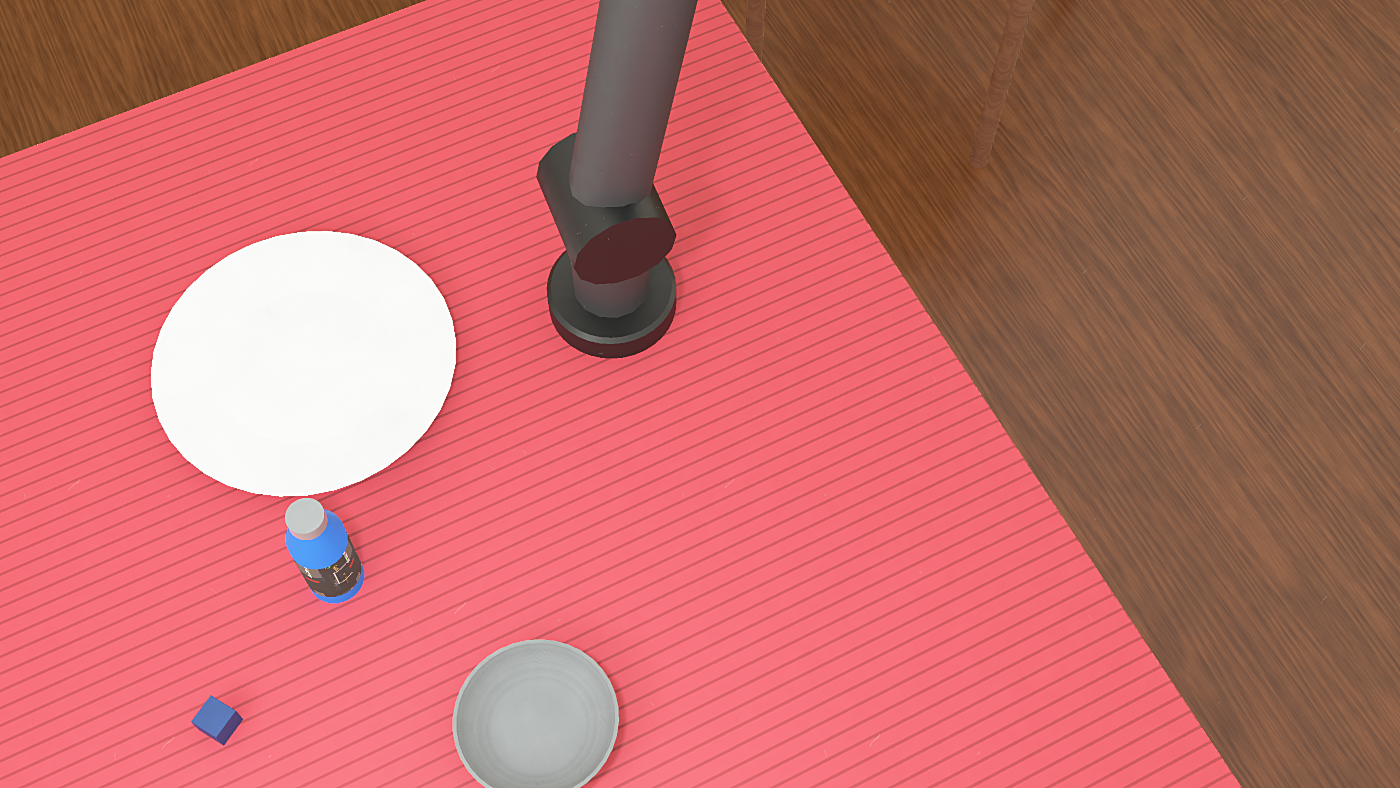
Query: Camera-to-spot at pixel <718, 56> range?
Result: 5.3 ft
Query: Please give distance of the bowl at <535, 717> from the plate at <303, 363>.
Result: 1.3 ft
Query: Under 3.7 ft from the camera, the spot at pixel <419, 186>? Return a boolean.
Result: false
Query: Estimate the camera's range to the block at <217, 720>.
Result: 4.2 ft
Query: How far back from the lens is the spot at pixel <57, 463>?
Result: 4.6 ft
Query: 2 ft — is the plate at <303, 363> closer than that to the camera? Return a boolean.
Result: false
